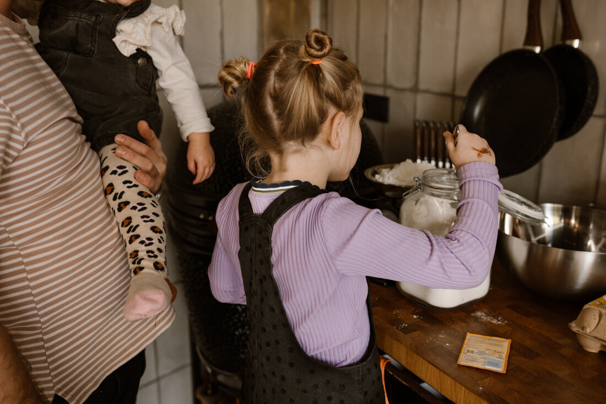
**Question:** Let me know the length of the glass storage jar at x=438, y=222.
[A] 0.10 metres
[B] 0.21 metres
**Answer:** [B]

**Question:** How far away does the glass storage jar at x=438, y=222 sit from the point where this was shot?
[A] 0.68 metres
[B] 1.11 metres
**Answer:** [B]

